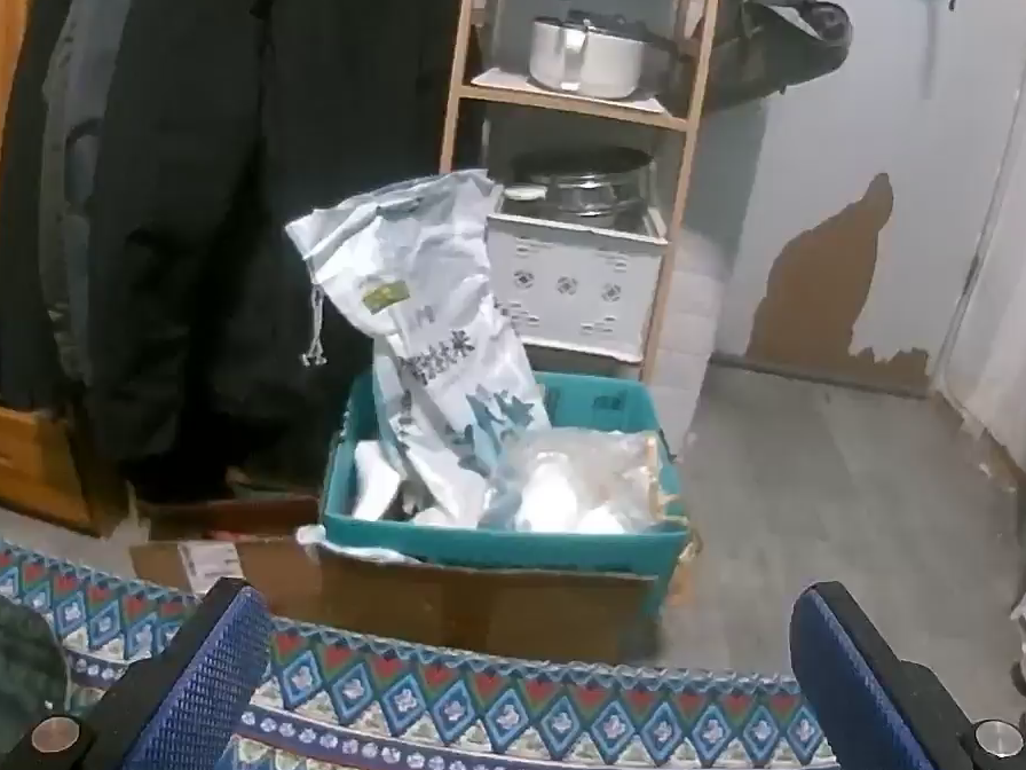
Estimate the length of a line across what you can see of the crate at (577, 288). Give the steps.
Real span ≈ 16.5 cm
Opposite edges: (576, 223), (580, 351)
Span in the image = √((580 - 576)² + (351 - 223)²) = 128 px
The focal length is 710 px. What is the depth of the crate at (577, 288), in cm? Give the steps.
Depth = focal length × real span / span in the image = 710 × 16.5 / 128 = 91.5 cm
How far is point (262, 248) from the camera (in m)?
0.70
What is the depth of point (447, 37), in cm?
84.7
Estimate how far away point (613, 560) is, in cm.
67.6
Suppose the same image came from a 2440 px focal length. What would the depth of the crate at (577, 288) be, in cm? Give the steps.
Depth = focal length × real span / span in the image = 2440 × 16.5 / 128 = 314.5 cm
